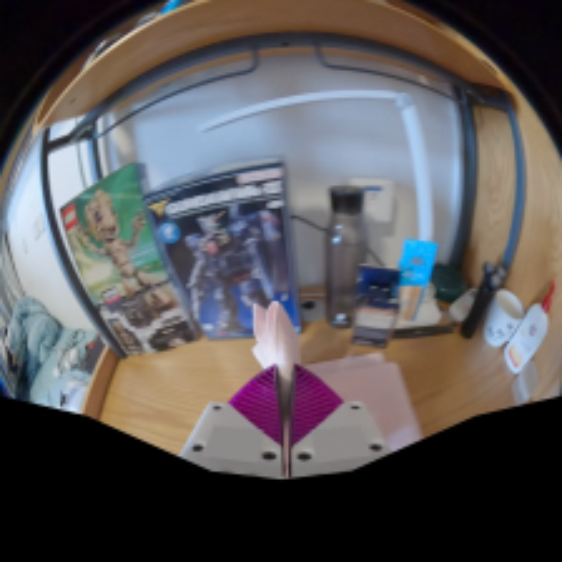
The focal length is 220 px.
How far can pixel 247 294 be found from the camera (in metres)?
0.346

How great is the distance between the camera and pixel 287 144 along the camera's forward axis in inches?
14.35

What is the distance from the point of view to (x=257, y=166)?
22.6 cm

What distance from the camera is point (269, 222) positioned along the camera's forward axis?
0.270 meters

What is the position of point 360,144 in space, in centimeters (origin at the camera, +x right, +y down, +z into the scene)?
(15.8, -27.3, 35.8)

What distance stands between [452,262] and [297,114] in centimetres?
56.2

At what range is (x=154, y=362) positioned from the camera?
0.387 meters

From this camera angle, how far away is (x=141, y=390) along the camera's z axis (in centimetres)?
32.8

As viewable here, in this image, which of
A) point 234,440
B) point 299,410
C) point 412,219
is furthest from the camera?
point 412,219

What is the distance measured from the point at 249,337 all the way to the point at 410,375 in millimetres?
307

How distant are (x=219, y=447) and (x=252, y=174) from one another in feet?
0.822

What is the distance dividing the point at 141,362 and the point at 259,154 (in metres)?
0.503

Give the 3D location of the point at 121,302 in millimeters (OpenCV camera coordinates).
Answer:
(-306, 42, 336)

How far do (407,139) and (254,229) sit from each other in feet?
1.292

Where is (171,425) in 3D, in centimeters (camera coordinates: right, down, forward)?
(-18.4, 24.4, 27.2)

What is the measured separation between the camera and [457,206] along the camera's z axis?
15.99 inches

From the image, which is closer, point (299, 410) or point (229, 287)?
point (299, 410)

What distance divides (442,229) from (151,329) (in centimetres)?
73.7

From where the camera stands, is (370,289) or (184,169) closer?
(370,289)

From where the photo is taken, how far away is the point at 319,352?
1.232 ft

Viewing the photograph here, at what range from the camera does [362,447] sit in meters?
0.062

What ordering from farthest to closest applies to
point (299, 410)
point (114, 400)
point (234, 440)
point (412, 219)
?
point (412, 219)
point (114, 400)
point (299, 410)
point (234, 440)
